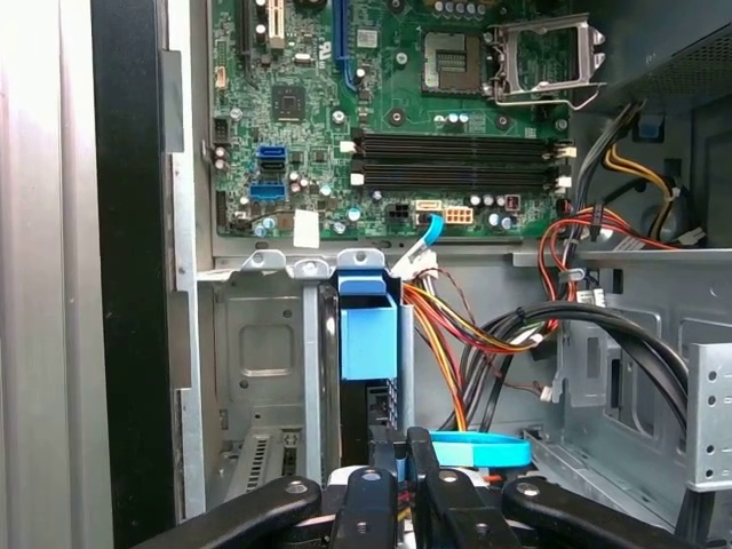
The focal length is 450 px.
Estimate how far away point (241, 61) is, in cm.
29.5
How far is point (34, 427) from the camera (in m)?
0.305
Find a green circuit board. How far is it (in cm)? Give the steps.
Location: (283, 94)
Endpoints: (213, 119), (566, 119)
Size in the image = 566 - 213 = 353 px
Actual size ~ 24.5 cm
Distance = focal length * actual size / size in the image = 450 * 24.5 / 353 = 31.2 cm
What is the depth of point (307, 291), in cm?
16.6
